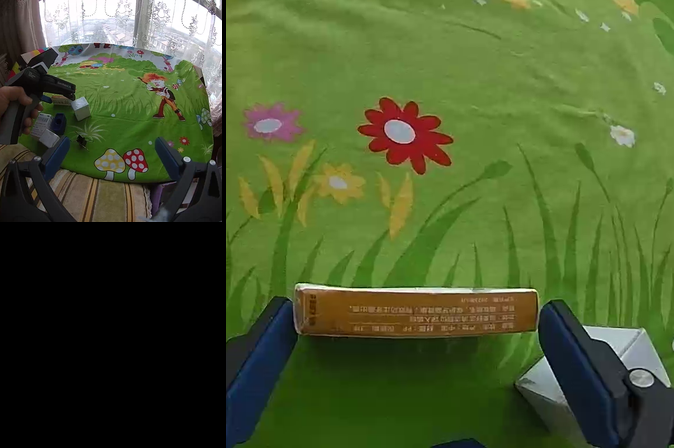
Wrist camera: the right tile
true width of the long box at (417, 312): 1.6 centimetres.
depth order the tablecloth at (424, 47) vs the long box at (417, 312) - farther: The tablecloth.
